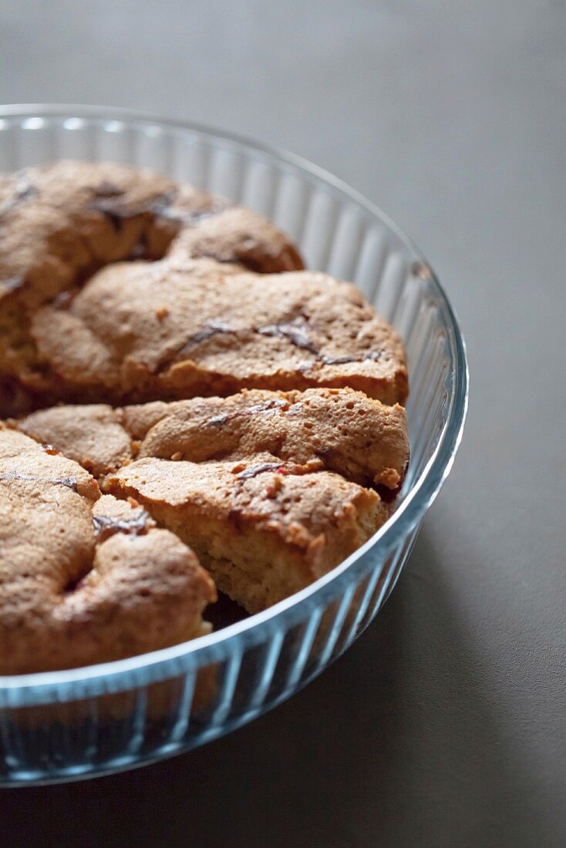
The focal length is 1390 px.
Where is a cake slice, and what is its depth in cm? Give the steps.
Pixel: (254, 519)
Edges: (104, 486), (364, 540)
Size in the image = √((364 - 104)² + (540 - 486)²) = 266 px
True size ≈ 7.2 cm
Depth = focal length × true size / size in the image = 1390 × 7.2 / 266 = 37.6 cm
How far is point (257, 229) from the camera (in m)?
0.471
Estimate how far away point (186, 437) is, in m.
0.402
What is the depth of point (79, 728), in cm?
34.8
